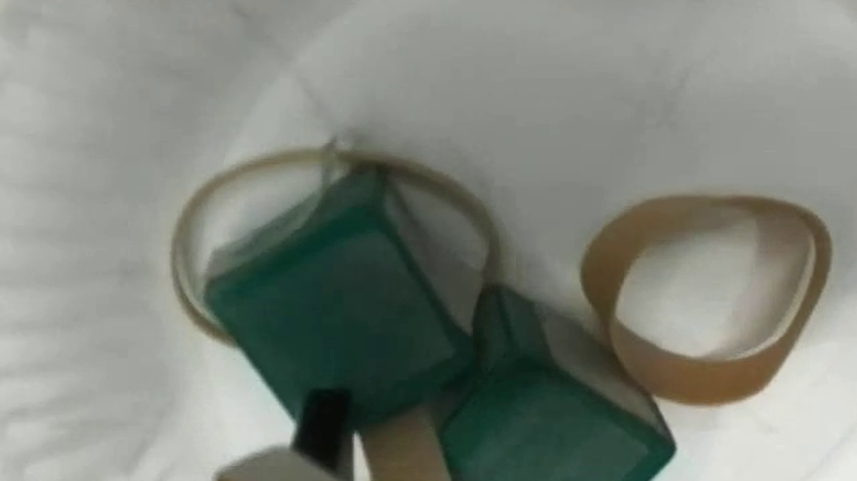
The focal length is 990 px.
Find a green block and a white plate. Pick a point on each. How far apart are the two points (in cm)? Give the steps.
Green block: at (342, 298), depth ≈ 16.6 cm
White plate: at (852, 8), depth ≈ 16.5 cm
Difference across the image ≈ 9.8 cm
Depth difference = 16.6 - 16.5 = 0.1 cm
Straight-line distance = √(difference across the image² + depth difference²) = √(9.8² + 0.1²) = 9.8 cm
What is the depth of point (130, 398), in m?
0.19
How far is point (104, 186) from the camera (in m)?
0.17
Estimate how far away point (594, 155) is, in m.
0.17
